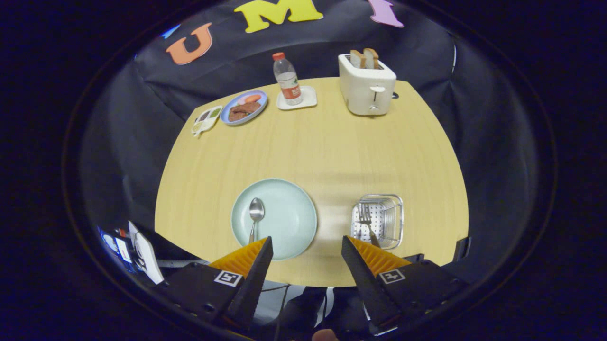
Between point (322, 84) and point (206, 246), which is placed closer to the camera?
point (206, 246)

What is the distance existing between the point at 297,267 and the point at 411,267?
275 millimetres

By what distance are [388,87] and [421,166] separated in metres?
0.248

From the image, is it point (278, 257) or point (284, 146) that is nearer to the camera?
point (278, 257)

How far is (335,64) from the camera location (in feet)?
1.753

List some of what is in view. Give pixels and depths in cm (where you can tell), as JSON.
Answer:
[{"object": "plate", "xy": [289, 213], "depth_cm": 31.8}, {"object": "wire cutlery holder", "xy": [396, 220]}]

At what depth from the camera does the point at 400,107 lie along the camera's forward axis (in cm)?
41.1

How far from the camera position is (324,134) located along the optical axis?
0.404 m

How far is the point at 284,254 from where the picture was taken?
0.897ft

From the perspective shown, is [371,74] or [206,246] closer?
[371,74]

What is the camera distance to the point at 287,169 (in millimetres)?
372

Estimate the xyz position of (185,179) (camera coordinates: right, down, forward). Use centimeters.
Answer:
(-44.0, 2.6, 41.3)

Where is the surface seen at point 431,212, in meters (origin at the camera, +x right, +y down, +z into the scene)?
(0.295, 0.108, 0.261)

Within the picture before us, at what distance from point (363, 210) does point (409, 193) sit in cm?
12.9

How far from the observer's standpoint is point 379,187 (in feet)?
1.039

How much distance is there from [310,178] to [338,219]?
0.124m

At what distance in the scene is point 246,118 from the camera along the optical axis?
45.5 cm

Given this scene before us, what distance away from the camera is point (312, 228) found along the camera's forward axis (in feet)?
0.944
